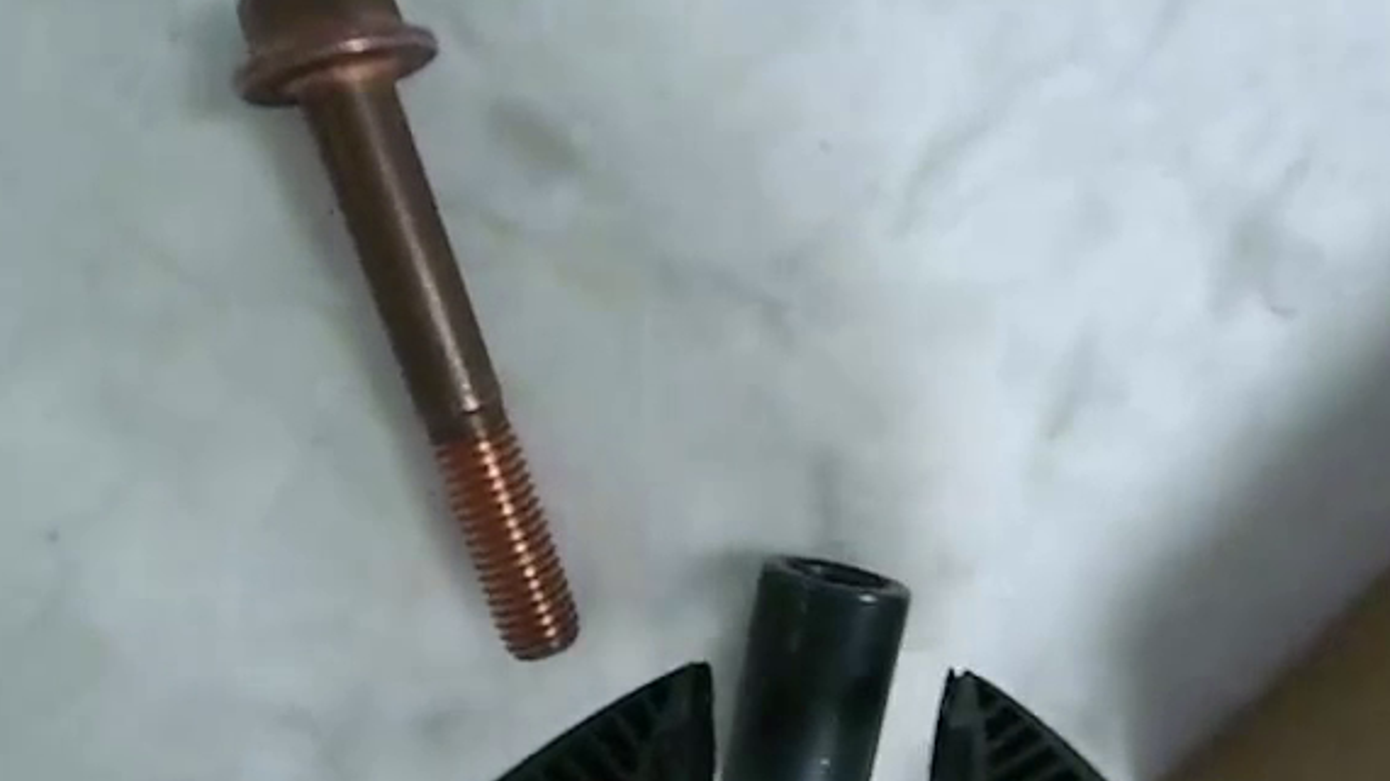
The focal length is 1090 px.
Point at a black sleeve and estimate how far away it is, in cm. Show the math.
Pixel: (811, 665)
Opposite edges: (736, 703), (879, 734)
Apparent span = sqrt((879 - 736)**2 + (734 - 703)**2) = 146 px
Physical span ~ 1.6 cm
Distance = focal length * physical span / apparent span = 1090 * 1.6 / 146 = 11.9 cm
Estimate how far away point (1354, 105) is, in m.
0.126
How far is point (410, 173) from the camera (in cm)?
11.1
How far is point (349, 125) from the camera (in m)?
0.107
